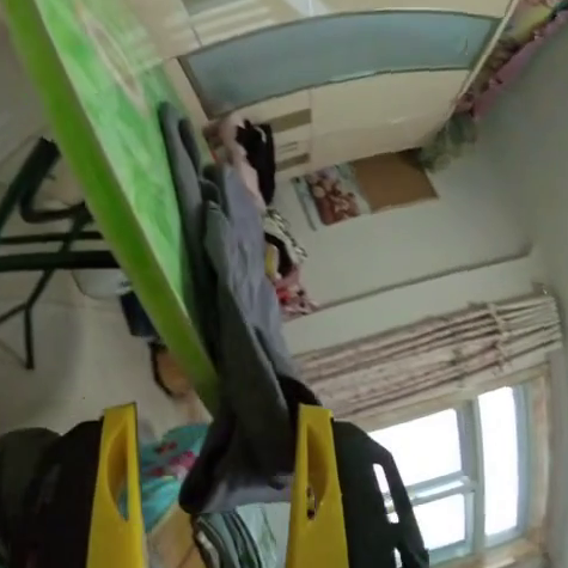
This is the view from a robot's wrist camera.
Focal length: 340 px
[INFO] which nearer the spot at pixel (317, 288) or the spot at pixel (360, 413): The spot at pixel (360, 413)
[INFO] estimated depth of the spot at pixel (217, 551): 73 centimetres
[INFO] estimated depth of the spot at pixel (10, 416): 84 centimetres
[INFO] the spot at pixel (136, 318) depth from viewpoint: 207 centimetres
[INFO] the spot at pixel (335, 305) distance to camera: 276 centimetres
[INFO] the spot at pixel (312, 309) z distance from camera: 279 centimetres
